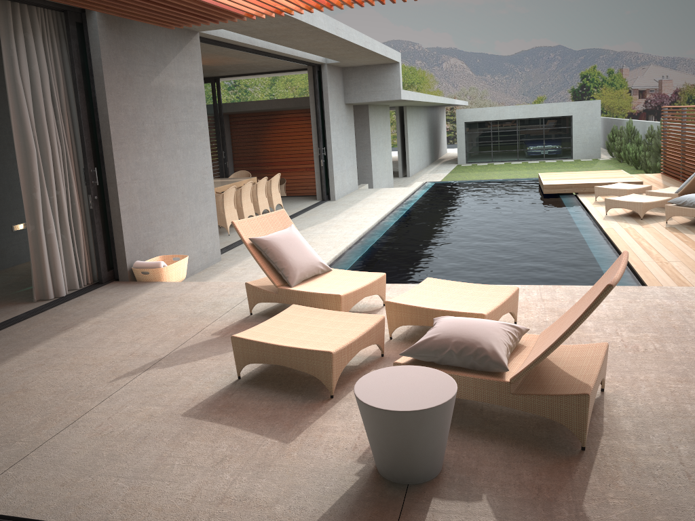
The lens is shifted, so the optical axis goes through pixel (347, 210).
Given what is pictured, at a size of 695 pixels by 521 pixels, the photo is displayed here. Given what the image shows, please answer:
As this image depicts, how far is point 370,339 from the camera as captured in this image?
3919 mm

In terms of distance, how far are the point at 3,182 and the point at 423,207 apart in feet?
25.6

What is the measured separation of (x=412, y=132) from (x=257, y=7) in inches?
808

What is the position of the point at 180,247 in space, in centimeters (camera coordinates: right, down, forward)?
(-216, 48, 777)

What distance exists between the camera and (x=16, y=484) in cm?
288

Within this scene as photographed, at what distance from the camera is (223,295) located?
5895mm

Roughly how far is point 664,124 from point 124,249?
1389 cm

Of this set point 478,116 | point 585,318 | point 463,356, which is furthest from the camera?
point 478,116

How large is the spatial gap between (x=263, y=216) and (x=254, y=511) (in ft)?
10.5

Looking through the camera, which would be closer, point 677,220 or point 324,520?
point 324,520

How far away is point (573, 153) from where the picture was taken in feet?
95.6

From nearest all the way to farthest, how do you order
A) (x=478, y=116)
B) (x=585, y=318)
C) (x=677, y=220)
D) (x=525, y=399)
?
(x=585, y=318) → (x=525, y=399) → (x=677, y=220) → (x=478, y=116)

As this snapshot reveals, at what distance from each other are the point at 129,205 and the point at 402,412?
5.07 m

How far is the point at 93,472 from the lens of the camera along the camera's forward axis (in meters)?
2.94

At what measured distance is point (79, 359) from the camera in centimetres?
445

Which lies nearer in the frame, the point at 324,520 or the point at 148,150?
the point at 324,520

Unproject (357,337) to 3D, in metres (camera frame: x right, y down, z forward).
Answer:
(0.06, 0.80, 3.76)

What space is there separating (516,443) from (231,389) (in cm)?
177

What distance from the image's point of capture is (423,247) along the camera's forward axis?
8825 mm

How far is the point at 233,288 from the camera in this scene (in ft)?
20.1

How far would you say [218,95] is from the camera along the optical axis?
1585 centimetres

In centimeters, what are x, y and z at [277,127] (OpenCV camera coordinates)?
(-225, -267, 1944)

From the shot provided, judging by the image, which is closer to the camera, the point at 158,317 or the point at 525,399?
the point at 525,399
